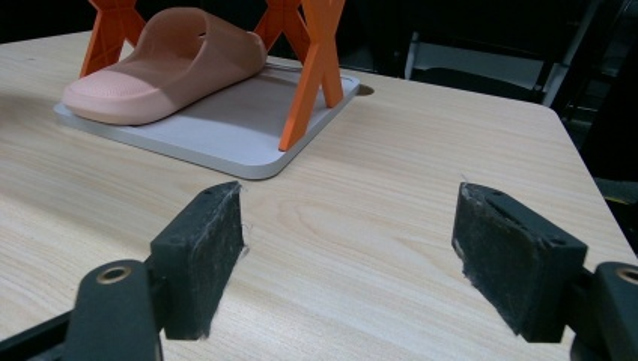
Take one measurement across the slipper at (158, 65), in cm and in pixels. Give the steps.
Real size ≈ 20.0 cm
Edge pixels: (70, 108), (239, 28)
Size in the image = √((239 - 70)² + (108 - 28)²) = 187 px
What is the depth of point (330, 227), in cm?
21.3
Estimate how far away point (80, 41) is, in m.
0.563
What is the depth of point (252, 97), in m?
0.364
